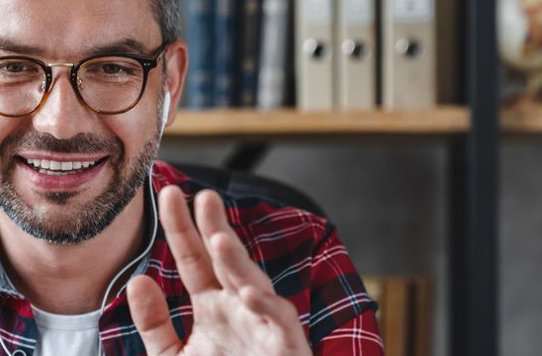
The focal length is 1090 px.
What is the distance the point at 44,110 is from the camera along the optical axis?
1.12m

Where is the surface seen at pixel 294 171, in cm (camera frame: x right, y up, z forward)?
(4, 1, 213)

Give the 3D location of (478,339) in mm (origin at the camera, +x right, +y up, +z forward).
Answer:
(322, -253, 1729)

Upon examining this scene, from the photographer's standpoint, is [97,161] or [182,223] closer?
[182,223]

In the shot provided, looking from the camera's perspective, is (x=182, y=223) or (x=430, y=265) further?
(x=430, y=265)

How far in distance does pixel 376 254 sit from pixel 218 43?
1.91 feet

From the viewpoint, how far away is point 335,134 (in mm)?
1817

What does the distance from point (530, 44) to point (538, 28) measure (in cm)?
3

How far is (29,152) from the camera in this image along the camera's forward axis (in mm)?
1143

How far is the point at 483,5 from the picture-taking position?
173 centimetres

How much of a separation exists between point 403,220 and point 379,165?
0.12m

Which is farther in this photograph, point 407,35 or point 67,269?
point 407,35

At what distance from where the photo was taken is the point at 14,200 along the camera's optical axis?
1162 millimetres

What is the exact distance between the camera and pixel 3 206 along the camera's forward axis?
3.84 ft

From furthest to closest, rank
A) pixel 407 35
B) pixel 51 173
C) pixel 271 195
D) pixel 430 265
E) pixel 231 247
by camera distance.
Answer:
pixel 430 265 → pixel 407 35 → pixel 271 195 → pixel 51 173 → pixel 231 247

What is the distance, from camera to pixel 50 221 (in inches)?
45.8

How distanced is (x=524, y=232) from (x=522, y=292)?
0.11 meters

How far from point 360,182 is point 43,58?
111cm

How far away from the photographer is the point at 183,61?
1.28m

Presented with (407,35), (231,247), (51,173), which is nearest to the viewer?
(231,247)

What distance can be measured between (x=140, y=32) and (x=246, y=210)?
0.28m

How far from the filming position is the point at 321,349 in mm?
1220

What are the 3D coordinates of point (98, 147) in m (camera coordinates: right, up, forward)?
(-0.18, 0.03, 1.15)
